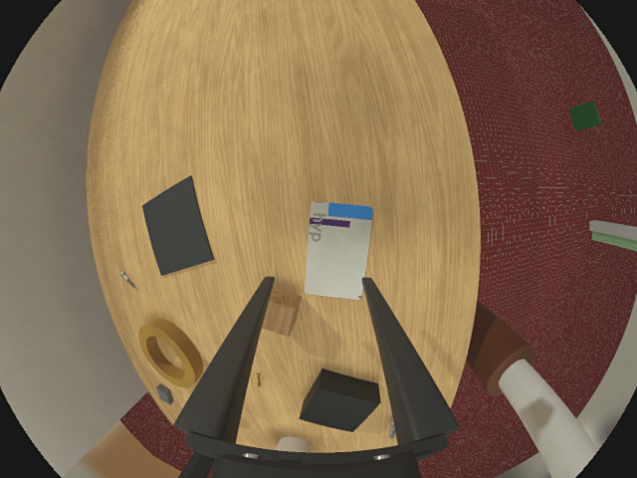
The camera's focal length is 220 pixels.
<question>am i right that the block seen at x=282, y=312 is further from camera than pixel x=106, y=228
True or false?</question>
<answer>false</answer>
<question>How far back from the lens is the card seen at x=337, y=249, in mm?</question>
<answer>192</answer>
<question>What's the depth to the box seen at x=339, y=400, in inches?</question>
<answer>7.2</answer>
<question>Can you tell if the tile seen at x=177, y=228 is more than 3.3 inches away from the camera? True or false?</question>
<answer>true</answer>
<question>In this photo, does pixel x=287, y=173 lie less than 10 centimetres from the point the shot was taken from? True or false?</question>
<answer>false</answer>
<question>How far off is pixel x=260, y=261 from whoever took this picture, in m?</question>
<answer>0.203</answer>
